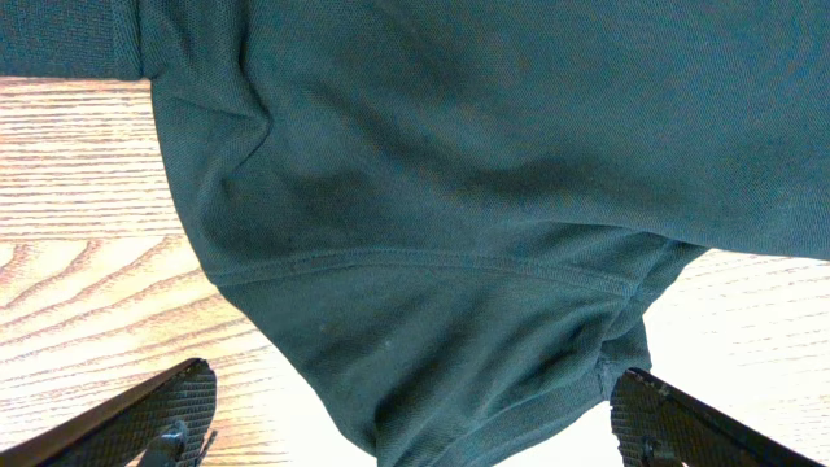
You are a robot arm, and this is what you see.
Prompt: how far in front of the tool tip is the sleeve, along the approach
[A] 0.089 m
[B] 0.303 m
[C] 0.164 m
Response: A

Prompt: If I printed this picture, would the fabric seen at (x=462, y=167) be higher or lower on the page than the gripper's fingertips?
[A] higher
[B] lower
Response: A

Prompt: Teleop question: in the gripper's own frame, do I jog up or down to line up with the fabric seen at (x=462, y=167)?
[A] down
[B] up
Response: B

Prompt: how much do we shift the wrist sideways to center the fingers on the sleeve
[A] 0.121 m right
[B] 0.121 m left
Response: B

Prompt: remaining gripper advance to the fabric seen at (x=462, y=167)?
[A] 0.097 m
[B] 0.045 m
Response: A

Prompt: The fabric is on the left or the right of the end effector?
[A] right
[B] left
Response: A

